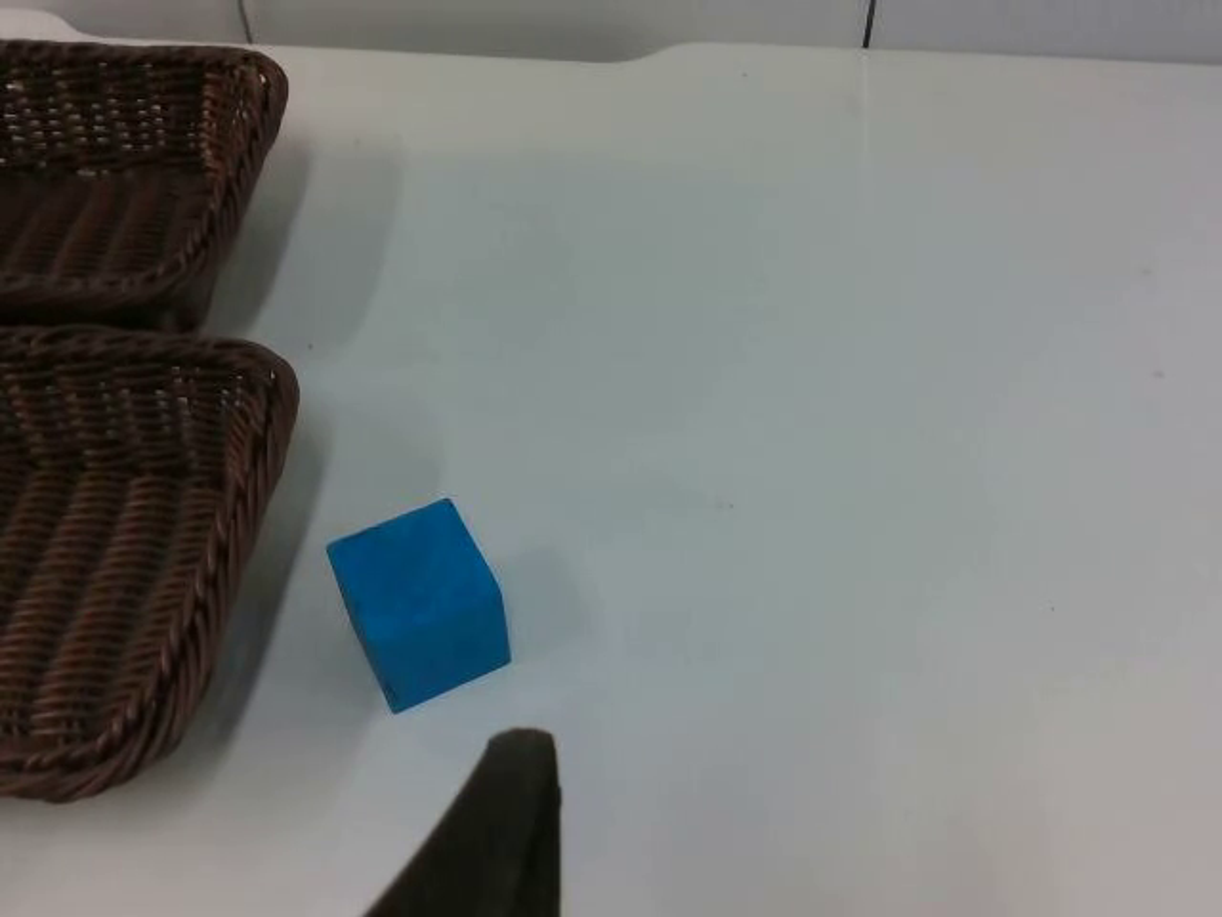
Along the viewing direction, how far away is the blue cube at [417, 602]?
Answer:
40.7 centimetres
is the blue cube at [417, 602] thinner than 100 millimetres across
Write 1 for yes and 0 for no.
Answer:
1
